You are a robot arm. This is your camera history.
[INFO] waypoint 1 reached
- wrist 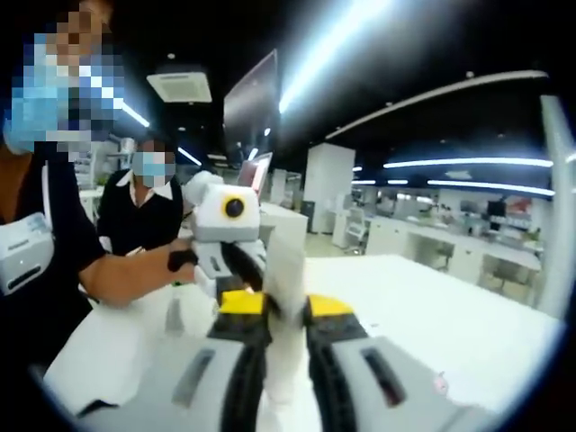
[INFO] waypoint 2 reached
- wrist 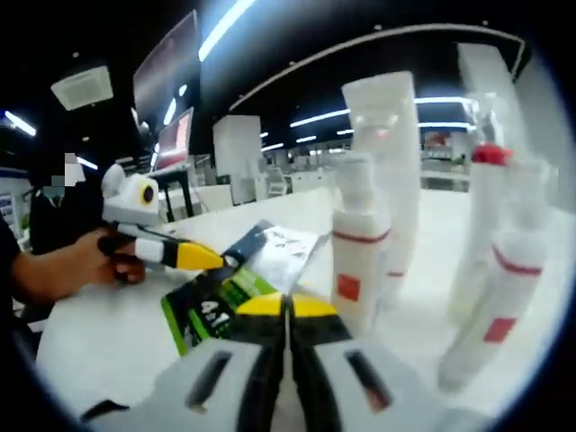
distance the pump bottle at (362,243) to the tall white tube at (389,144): 0.3 feet
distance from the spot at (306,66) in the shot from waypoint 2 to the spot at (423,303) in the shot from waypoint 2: 12.1 feet
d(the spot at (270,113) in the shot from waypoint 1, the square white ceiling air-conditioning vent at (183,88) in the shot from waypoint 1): 8.6 feet
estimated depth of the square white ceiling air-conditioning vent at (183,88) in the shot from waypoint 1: 6.9 feet
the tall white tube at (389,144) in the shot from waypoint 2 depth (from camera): 0.4 feet
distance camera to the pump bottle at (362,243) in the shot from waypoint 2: 0.3 feet
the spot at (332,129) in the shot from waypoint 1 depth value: 13.7 feet
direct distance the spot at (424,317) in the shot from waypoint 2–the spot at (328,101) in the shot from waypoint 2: 16.7 feet
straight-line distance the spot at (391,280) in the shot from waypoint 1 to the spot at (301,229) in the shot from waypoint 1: 5.5 feet
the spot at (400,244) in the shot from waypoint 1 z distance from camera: 7.5 feet
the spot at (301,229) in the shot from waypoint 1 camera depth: 7.4 feet
